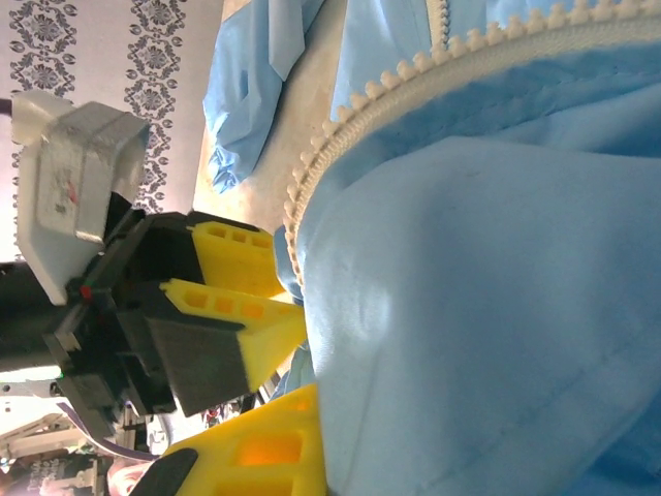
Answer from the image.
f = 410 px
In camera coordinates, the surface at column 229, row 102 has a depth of 14.0 in.
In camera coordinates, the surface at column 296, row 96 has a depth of 12.7 in.
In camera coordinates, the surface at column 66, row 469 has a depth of 117.2 in.
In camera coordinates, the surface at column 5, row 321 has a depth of 6.9 in.
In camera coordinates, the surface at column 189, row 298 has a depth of 6.7 in.
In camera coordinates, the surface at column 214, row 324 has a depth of 6.3 in.
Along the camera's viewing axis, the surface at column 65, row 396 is 6.4 in out.
